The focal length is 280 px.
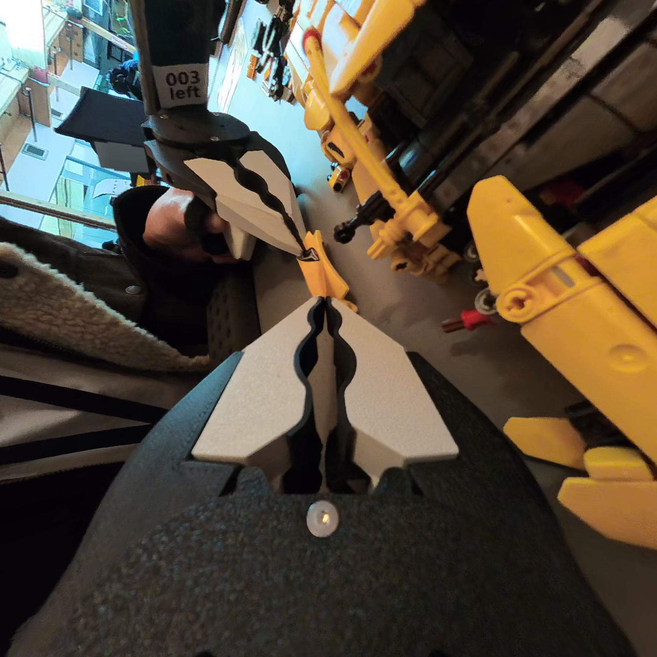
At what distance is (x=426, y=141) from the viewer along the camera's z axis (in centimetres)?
7.8

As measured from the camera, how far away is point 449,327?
0.304 ft

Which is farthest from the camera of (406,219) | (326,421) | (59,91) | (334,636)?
(59,91)

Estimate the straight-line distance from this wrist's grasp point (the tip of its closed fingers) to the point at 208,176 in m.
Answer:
0.12

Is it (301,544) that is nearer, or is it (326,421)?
(301,544)

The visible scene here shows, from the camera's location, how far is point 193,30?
0.18 m

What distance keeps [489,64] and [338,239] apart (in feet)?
0.18

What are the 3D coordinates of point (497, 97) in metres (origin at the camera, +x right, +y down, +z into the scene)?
(0.040, -0.055, 0.066)

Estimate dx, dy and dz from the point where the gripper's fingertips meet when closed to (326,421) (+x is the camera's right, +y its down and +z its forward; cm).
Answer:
(-0.1, 7.1, 1.4)

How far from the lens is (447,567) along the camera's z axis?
44mm

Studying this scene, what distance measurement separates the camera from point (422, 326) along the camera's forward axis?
123mm

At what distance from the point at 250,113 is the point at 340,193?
288 millimetres

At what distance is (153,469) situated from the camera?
0.201 ft

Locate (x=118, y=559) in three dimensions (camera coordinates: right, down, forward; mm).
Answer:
(-37, 40, 48)

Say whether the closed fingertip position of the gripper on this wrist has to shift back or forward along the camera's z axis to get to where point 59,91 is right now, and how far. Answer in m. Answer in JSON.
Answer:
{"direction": "forward", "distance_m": 4.366}

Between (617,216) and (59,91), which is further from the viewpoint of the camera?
(59,91)

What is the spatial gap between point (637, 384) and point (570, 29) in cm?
6.7

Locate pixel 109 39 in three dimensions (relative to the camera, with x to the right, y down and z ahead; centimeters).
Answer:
(-328.9, -433.6, 413.6)

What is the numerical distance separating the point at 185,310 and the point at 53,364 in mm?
138

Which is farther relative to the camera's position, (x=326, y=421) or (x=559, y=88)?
(x=326, y=421)

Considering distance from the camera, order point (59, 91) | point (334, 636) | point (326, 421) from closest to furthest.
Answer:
point (334, 636) < point (326, 421) < point (59, 91)

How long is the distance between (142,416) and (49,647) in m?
0.29

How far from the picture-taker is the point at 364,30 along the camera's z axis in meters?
0.06

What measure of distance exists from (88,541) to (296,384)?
0.05 m

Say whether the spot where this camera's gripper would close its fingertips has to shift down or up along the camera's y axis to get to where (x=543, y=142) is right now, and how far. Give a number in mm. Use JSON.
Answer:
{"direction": "up", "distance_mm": 21}

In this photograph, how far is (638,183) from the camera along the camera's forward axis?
49 mm

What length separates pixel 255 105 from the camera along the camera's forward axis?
351 mm
